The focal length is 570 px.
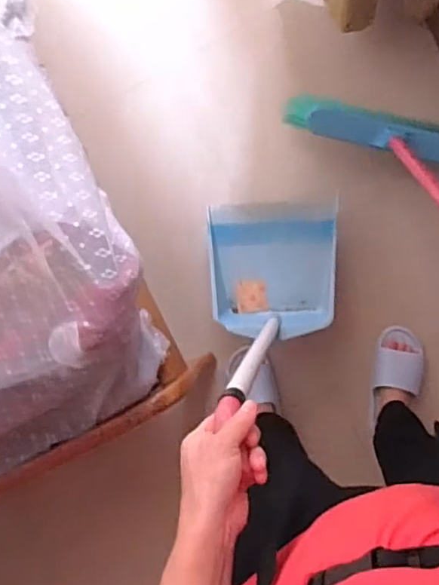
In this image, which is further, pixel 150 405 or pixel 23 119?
pixel 150 405

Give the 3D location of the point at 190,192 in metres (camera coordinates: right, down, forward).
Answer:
(-0.062, -0.219, 1.265)

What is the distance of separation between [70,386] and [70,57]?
0.761m

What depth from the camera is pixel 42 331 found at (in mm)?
785

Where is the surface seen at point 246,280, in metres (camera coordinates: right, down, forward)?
(0.056, -0.025, 1.179)

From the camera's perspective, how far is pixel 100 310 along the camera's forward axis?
0.764 meters

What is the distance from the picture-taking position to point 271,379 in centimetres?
124.1

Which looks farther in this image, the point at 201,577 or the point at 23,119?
the point at 23,119

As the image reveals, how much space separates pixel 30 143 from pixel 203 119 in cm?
52.4

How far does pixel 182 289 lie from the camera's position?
1265 mm

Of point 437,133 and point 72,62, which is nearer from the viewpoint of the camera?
point 437,133

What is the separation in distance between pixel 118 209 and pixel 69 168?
18.76 inches

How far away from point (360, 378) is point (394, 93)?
61.2 cm

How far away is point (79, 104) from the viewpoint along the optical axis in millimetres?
1274

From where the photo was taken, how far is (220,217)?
3.813 ft

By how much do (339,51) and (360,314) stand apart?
1.830ft

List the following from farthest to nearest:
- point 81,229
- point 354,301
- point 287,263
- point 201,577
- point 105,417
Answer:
point 354,301 → point 287,263 → point 105,417 → point 81,229 → point 201,577

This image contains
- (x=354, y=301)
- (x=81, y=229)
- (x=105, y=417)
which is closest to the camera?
(x=81, y=229)

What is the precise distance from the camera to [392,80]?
115.1cm

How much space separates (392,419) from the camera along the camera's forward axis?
1122mm

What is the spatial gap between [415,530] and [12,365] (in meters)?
0.578

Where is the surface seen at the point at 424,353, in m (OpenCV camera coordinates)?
(0.448, 0.133, 1.231)

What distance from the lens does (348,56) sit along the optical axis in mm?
1152
